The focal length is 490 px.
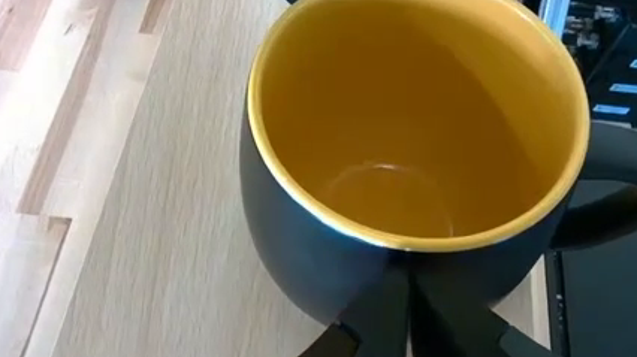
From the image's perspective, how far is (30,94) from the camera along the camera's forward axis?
1.434 ft

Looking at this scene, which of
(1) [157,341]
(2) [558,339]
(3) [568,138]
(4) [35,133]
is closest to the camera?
(3) [568,138]

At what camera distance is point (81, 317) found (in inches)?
8.13

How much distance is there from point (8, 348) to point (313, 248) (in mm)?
326

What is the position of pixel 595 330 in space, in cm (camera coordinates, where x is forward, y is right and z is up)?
(114.8, 70.5, -38.7)

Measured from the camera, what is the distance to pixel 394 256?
102 millimetres

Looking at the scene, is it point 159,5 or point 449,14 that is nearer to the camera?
point 449,14

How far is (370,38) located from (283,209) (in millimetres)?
63

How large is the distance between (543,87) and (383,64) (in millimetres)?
49

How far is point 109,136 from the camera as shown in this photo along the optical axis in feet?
1.37

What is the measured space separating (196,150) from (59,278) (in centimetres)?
19.8

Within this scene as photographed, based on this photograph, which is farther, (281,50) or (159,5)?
(159,5)

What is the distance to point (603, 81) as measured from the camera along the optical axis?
557mm

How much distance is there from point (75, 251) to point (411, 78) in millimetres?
314

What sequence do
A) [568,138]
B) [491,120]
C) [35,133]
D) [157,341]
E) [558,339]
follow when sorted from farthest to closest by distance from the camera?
[35,133]
[558,339]
[157,341]
[491,120]
[568,138]

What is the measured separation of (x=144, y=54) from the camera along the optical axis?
17.90 inches

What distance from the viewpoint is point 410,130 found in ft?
0.55

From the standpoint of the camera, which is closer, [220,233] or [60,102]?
[220,233]

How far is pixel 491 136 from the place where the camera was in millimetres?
150

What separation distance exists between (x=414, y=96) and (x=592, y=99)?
21.24 inches

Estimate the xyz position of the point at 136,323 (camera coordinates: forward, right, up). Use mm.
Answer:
(204, -74, -60)

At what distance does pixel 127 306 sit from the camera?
0.21 m

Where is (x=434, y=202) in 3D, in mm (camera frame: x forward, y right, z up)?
(166, 41, -8)
